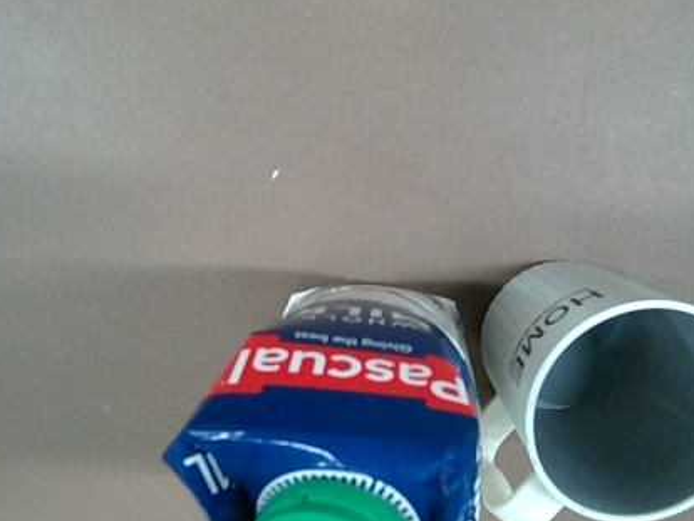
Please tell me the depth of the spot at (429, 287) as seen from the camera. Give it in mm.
about 301 mm
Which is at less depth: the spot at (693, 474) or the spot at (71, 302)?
the spot at (693, 474)
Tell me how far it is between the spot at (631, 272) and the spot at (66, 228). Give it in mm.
about 260 mm
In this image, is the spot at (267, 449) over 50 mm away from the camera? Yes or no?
yes
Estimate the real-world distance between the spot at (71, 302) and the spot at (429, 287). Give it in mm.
about 165 mm
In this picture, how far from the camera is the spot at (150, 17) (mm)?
about 284 mm
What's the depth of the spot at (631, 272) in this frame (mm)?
about 299 mm
